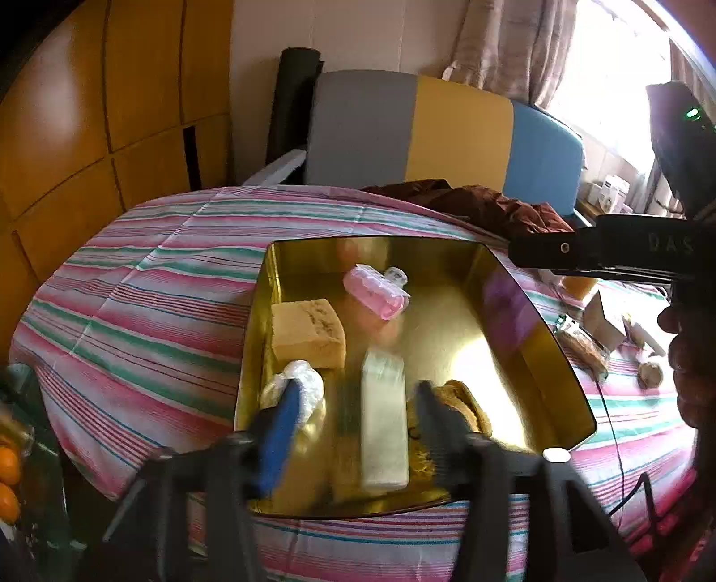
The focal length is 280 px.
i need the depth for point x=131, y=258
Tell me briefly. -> Somewhere near 0.356m.
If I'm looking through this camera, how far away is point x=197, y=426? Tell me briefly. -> 0.191m.
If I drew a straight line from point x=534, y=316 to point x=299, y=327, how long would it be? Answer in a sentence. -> I get 0.236m.
